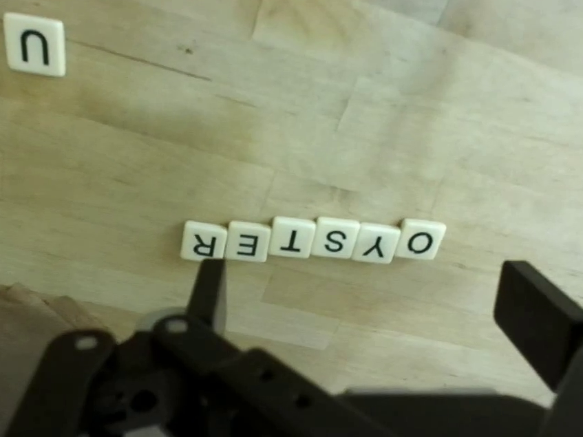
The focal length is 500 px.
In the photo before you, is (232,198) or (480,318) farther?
(480,318)

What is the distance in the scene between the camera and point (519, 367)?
0.923ft

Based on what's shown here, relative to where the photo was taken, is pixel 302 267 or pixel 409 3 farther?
pixel 302 267

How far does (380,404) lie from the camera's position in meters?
0.093

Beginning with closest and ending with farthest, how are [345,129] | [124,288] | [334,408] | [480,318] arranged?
[334,408], [345,129], [124,288], [480,318]

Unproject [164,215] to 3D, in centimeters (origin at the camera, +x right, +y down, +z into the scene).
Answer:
(-5.4, -0.1, 21.4)

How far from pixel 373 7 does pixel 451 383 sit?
207 mm

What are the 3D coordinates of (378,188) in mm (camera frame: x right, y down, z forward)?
(36, -13, 214)

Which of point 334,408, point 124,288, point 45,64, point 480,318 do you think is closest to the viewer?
point 334,408

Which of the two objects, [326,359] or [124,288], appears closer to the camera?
[124,288]

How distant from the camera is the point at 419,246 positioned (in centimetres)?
22.9

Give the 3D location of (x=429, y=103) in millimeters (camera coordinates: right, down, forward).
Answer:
(52, -44, 195)

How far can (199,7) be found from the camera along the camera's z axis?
0.559 feet

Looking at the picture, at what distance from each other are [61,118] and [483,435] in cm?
17.3

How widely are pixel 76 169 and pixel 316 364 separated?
0.157m

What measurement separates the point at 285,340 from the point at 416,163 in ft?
0.371

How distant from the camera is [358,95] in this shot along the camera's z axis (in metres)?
0.191

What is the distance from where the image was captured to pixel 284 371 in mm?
92

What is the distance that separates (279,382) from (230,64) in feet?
0.417

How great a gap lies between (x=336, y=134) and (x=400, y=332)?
117 mm

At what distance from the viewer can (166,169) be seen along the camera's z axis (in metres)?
0.202

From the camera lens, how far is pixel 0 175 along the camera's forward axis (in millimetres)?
198

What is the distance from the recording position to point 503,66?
0.190 meters
